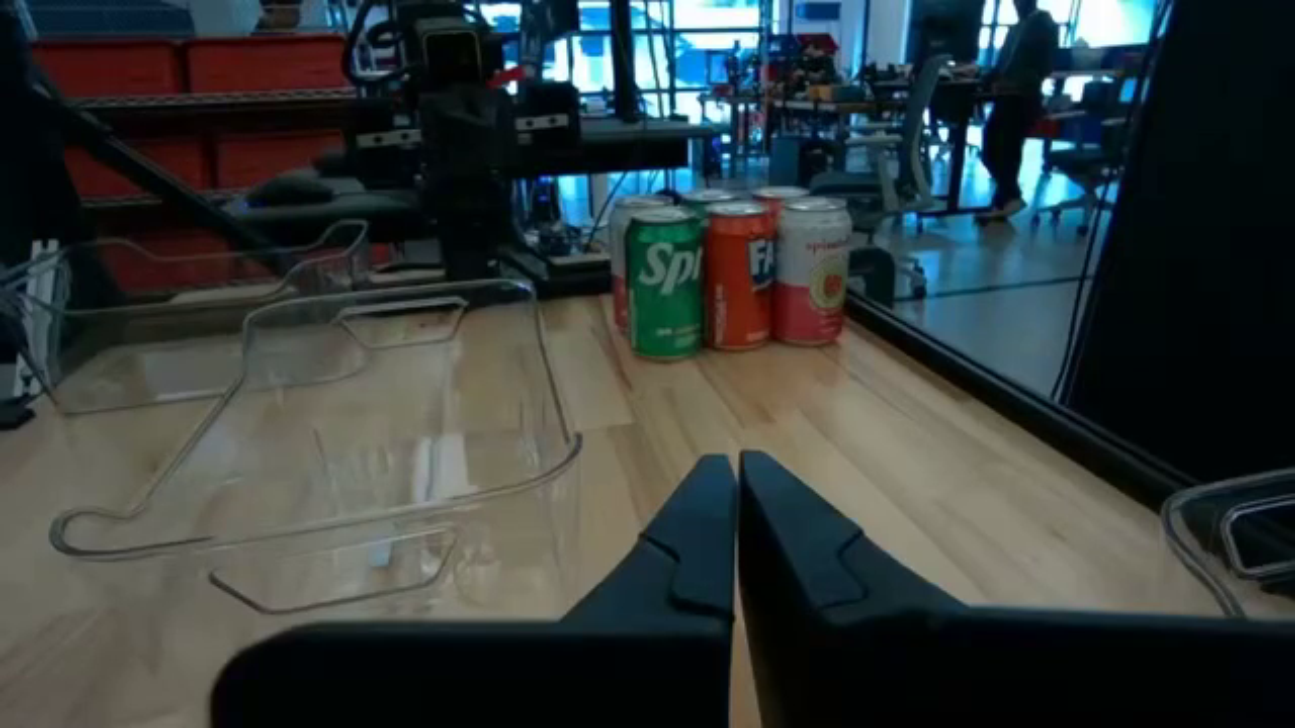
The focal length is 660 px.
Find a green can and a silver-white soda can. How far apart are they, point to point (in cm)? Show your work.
Green can: pixel (662, 239), depth: about 52.1 cm
Silver-white soda can: pixel (632, 203), depth: about 53.5 cm
Difference in the image plane: about 4.1 cm
Depth difference = 53.5 - 52.1 = 1.4 cm
Total distance = sqrt(difference in the image plane^2 + depth difference^2) = sqrt(4.1^2 + 1.4^2) = 4.3 cm
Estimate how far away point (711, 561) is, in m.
0.068
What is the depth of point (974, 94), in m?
3.660
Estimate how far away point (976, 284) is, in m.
3.064
